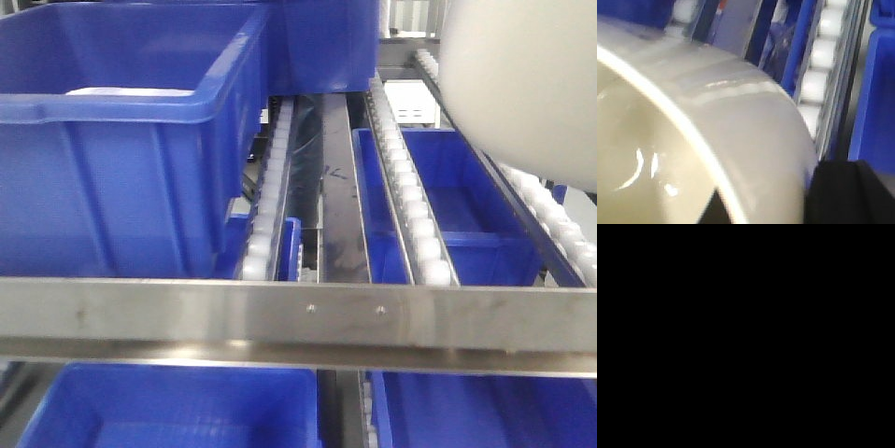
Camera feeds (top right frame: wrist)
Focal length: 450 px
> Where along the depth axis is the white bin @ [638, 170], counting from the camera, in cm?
17.6 cm
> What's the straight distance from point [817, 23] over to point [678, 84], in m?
0.382 m
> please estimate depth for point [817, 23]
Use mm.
449 mm
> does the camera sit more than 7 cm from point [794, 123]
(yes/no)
Yes
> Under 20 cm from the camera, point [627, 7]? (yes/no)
No
